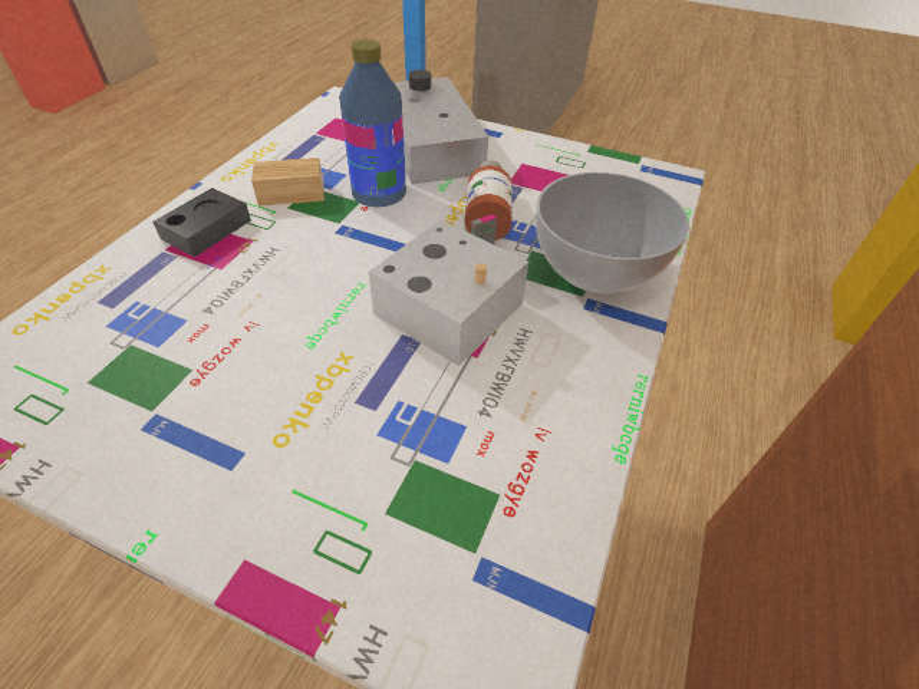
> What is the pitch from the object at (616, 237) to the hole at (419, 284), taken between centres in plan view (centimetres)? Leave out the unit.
21
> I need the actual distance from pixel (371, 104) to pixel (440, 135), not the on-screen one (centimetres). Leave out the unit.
13
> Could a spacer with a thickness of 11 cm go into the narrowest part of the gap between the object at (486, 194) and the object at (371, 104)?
no
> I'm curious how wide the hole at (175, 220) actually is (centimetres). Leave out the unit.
2
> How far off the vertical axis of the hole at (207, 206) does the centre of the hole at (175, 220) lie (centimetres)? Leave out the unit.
4
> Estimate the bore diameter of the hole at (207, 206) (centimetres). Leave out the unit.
3
